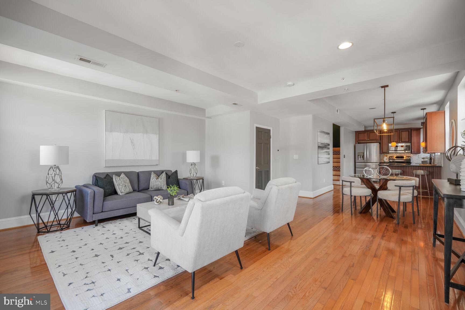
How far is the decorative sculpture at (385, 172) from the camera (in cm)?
438.2
